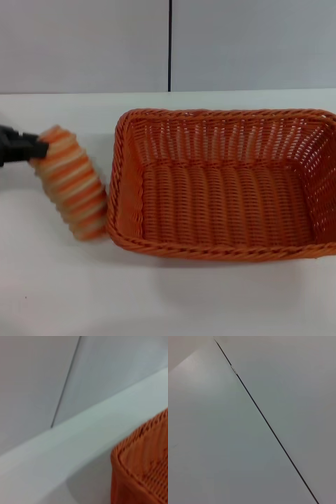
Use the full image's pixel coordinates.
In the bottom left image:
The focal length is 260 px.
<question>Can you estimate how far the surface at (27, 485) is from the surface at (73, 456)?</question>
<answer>approx. 0.094 metres</answer>
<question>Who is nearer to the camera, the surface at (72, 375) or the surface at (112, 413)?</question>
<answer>the surface at (72, 375)</answer>
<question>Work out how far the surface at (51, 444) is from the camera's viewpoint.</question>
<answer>approx. 0.449 metres</answer>
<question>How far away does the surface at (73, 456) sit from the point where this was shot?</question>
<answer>approx. 0.441 metres</answer>
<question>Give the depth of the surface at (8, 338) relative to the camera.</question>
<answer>approx. 0.269 metres</answer>
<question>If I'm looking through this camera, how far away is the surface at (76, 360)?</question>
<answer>approx. 0.390 metres</answer>
